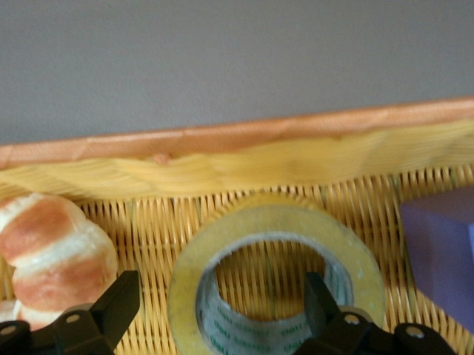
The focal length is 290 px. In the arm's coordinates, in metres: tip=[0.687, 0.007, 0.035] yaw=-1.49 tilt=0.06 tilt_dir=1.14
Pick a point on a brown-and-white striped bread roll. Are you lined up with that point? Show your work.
Brown-and-white striped bread roll: pixel (52, 251)
Where the gripper would land: (227, 266)
Gap right in the image ≈ -0.096 m
Gap up in the image ≈ 0.023 m
Image right, in the arm's axes = (cos(yaw), sin(yaw)) = (cos(-1.49), sin(-1.49)) = (0.081, -0.997)
Image up, in the arm's axes = (-sin(yaw), cos(yaw)) = (0.997, 0.081)
Move = gap right · image right + gap up · image up = -0.096 · (0.081, -0.997) + 0.023 · (0.997, 0.081) = (0.015, 0.098) m
Target = tip + move = (0.687, 0.007) + (0.015, 0.098) = (0.702, 0.105) m
Length of the move = √(0.015² + 0.098²) = 0.099 m
Lined up (within 0.02 m)? 0.099 ≥ 0.02, so no
